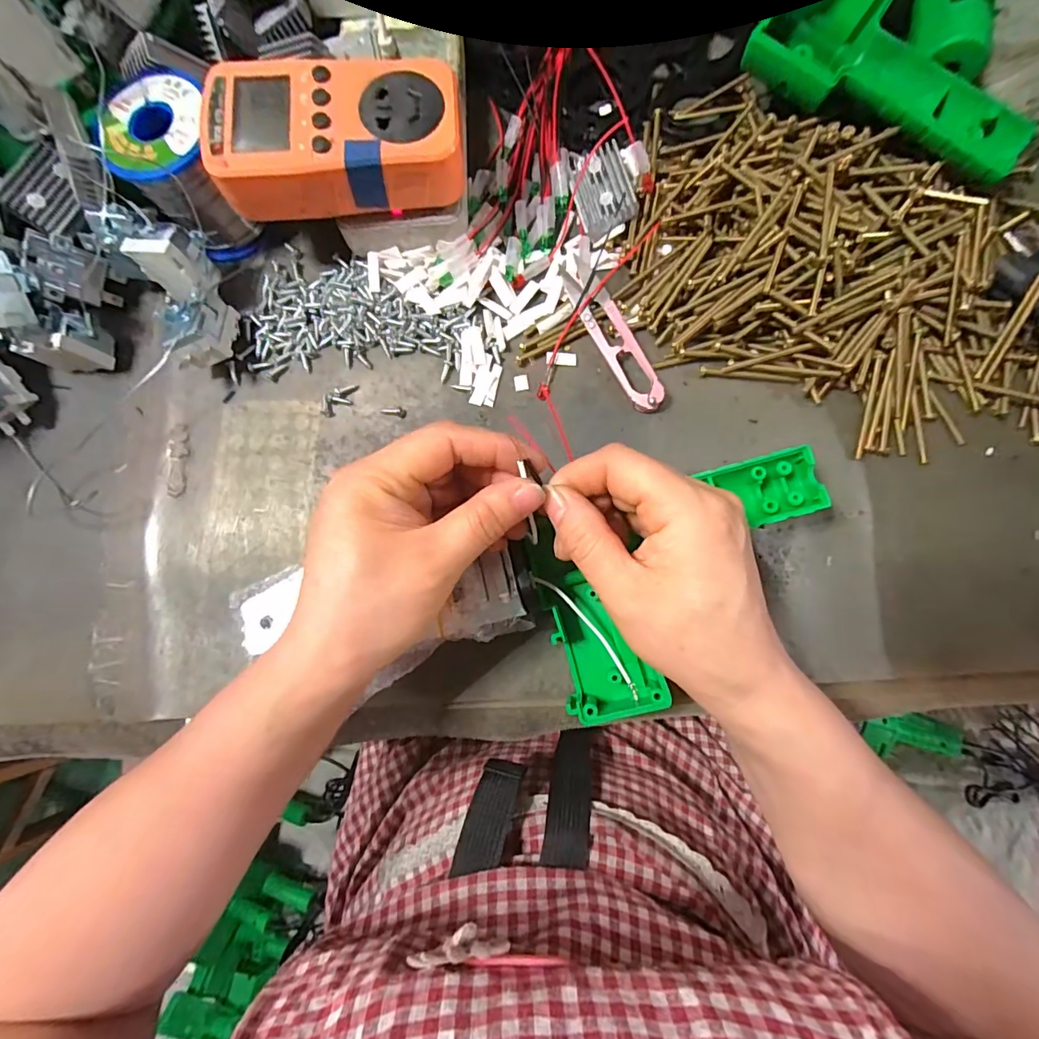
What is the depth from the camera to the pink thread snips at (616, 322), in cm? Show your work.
Edge pixels: (570, 246), (656, 411)
Physical size across the line of sight ~ 11.0 cm
Apparent size = sqrt((656 - 570)**2 + (411 - 246)**2) = 186 px
Focal length ~ 460 px
Depth = focal length * physical size / apparent size = 460 * 11.0 / 186 = 27.2 cm
